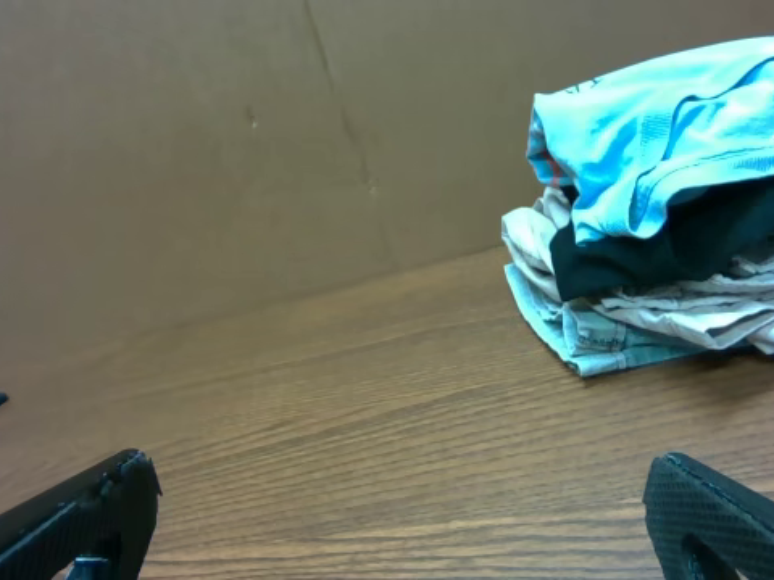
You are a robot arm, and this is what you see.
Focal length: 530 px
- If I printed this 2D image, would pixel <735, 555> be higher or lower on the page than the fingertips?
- lower
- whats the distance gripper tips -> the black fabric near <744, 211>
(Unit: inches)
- 11.1 inches
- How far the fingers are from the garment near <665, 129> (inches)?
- 11.9 inches
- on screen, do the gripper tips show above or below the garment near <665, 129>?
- below
